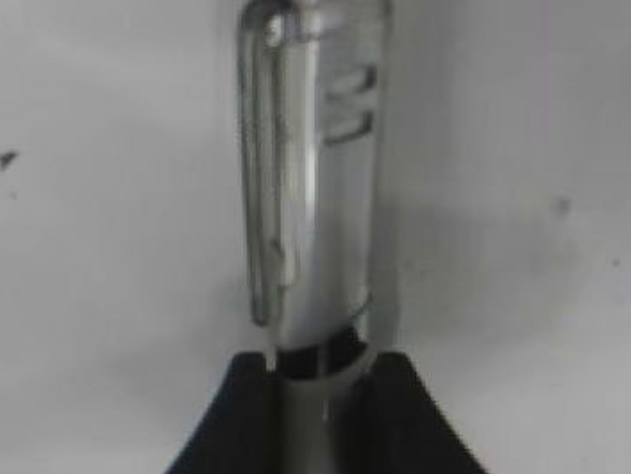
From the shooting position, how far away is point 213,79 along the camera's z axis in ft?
0.319

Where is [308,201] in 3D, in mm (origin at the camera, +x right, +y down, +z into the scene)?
(-1, -4, 99)

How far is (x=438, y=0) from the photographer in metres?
0.092

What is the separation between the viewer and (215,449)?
0.093m

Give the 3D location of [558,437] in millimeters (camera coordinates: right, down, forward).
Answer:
(37, 31, 136)

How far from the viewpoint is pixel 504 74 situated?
0.320ft

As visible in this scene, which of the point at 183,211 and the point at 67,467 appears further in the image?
the point at 67,467

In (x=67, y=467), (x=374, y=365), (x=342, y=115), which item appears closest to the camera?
(x=342, y=115)

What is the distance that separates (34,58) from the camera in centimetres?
9.6

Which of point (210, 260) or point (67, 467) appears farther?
point (67, 467)

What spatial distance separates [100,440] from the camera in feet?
0.442

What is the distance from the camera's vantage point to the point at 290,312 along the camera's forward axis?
10.7 centimetres

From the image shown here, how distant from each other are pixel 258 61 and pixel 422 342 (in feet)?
0.163

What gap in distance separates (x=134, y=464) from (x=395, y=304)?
5.1 centimetres

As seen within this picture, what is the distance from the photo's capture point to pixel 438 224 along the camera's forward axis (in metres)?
0.110

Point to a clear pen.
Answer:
(319, 213)

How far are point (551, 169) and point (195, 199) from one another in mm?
43

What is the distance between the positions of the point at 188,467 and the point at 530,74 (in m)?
0.056
